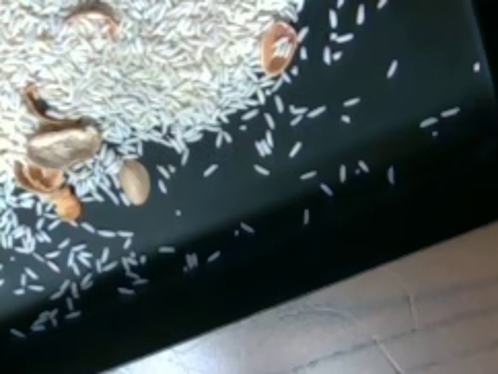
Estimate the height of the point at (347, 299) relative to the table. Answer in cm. 0 cm.
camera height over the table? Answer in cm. 26 cm.
